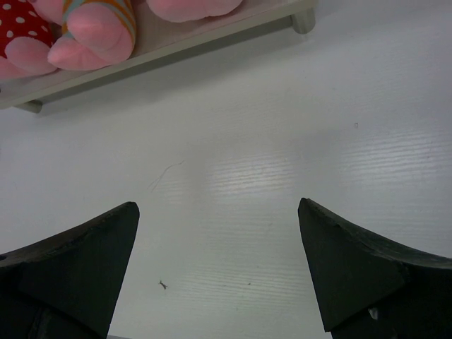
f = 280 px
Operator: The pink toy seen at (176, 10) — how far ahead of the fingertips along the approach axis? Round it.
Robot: Looks like 18 cm.
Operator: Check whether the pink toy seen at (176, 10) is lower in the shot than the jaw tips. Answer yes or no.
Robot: No.
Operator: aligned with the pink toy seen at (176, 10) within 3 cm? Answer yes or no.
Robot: no
